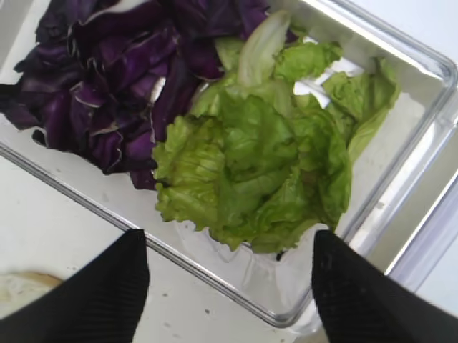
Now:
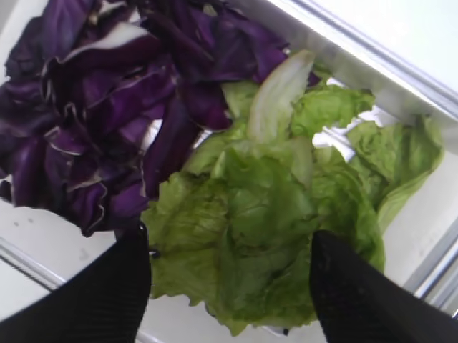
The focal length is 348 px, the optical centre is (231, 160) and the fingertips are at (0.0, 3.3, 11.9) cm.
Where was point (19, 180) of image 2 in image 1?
[50, 127]
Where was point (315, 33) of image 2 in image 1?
out of view
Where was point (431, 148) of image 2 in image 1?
[388, 86]
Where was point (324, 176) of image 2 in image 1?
[303, 118]
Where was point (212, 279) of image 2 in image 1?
[213, 203]
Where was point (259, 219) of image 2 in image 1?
[249, 150]
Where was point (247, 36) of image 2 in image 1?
[234, 0]
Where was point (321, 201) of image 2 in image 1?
[302, 139]
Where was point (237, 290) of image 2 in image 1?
[234, 210]
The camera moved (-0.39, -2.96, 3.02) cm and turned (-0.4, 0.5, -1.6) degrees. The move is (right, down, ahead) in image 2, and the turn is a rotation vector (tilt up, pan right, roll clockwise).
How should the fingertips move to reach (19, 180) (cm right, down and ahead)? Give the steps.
Match in image 1: (50, 127)
Lens distortion: small
Without the rotation = (50, 127) rotated by (0.4, -0.5, 1.6) degrees = (47, 119)
Parallax in y = 119 - 180 = -61 px
Pixels from centre = 119 - 160 = -41 px
Depth = (focal length * move down - pixels from centre * move ahead) / parallax = (348 * (-2.96) - (-41) * 3.02) / (-61) = (-1030.08 - (-123.82)) / (-61) = -906.26 / (-61) = 14.9 cm
Right of the camera ~ -8.9 cm
Down from the camera ~ 0.8 cm
Offset = (right, down, depth) - fingertips = (-8.9, 0.8, 14.9) - (0.0, 3.3, 11.9) = (-8.9, -2.5, 3.0) cm
Between the fingers? no
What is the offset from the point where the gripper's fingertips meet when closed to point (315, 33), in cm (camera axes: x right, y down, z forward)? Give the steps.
Match in image 1: out of view, so can't triangulate
Estimated depth ~ 13.6 cm
Right of the camera = (x - centre x) * depth / focal length = (315 - 231) * 13.6 / 348 = 3.3 cm
Down from the camera = (y - centre y) * depth / focal length = (33 - 160) * 13.6 / 348 = -5.0 cm
Offset = (right, down, depth) - fingertips = (3.3, -5.0, 13.6) - (0.0, 3.3, 11.9) = (3.3, -8.3, 1.7) cm
Between the fingers? no
